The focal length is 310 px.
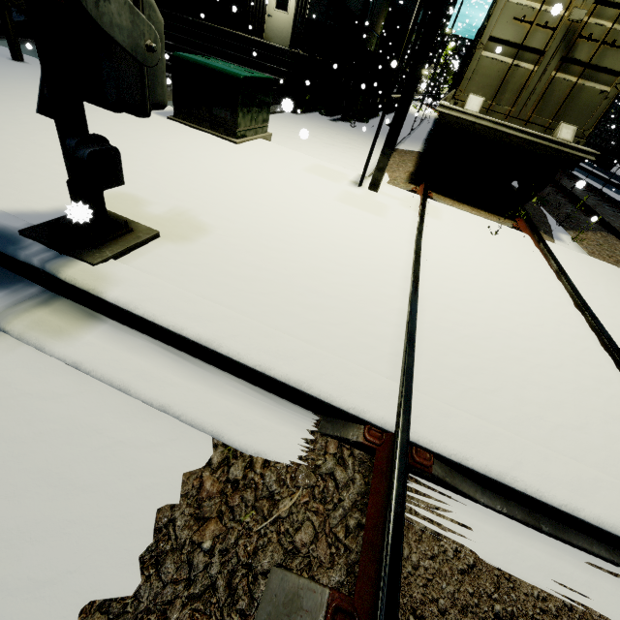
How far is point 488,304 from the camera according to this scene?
10.9ft

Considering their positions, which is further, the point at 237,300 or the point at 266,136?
the point at 266,136

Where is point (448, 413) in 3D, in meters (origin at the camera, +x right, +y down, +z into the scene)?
(0.90, 0.67, 2.03)

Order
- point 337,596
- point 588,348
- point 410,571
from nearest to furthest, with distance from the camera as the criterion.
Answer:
point 337,596 < point 410,571 < point 588,348

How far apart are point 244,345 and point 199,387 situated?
0.39 meters

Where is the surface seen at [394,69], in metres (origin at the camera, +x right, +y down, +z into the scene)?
(6.48, -18.39, 23.69)

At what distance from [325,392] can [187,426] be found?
0.85 metres

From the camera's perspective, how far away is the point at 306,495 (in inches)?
64.5

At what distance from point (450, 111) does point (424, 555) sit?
679cm

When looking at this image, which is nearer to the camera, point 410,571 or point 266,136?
point 410,571

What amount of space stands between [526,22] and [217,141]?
18.1ft

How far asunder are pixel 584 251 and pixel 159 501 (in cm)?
829

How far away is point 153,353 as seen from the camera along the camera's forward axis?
2096mm

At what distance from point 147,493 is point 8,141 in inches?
171

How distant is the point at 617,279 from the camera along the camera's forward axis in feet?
16.4

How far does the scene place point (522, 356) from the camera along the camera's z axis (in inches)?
108

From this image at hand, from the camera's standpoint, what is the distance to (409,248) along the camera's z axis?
12.9 ft

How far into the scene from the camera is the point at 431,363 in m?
2.40

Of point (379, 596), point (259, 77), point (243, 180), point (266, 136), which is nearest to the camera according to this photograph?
point (379, 596)

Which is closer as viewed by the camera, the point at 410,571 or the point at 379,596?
the point at 379,596

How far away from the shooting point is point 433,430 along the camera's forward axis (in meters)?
1.89

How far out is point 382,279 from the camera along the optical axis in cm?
319

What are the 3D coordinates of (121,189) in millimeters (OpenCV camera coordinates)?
(-2023, -1295, 3328)
